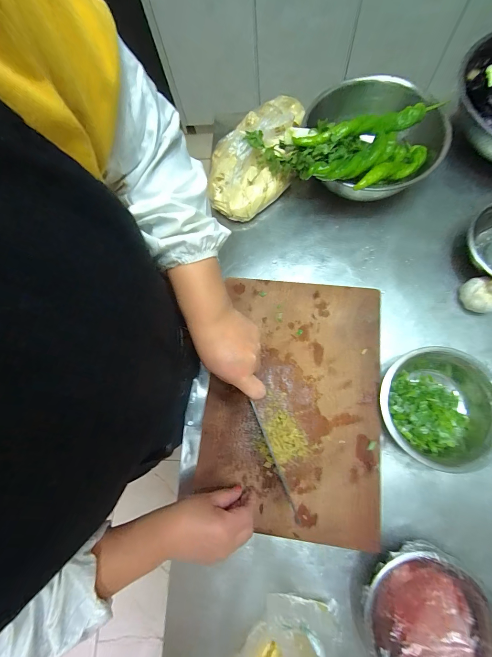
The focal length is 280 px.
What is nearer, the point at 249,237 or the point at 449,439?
the point at 449,439

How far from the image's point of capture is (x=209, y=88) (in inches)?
51.06

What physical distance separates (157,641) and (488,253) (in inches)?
62.85

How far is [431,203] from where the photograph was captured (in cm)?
53.6

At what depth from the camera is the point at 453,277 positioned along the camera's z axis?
20.01 inches

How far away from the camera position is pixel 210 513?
0.337m

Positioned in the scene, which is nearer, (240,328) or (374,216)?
(240,328)

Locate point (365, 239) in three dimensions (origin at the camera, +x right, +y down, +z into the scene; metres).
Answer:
(0.233, -0.173, 0.541)

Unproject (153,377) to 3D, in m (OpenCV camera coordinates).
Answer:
(-0.117, 0.063, 0.357)

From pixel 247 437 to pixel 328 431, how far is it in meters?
0.127

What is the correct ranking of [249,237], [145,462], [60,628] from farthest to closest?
[249,237] > [145,462] > [60,628]

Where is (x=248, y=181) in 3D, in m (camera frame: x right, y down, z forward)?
(0.005, -0.291, 0.553)

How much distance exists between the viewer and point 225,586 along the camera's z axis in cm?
41.0

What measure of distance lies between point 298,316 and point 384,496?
1.002 ft

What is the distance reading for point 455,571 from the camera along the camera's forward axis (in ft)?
1.159

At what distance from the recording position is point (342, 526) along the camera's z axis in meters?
0.396

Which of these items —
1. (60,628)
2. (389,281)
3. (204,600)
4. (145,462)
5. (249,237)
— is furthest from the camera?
(249,237)

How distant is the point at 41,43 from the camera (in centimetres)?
15.2

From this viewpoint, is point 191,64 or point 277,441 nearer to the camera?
point 277,441

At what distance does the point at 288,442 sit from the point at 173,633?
1.052 feet

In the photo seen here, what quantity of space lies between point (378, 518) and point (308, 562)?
123 millimetres

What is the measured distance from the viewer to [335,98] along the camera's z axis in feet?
1.846

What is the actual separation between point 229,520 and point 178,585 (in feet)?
0.630
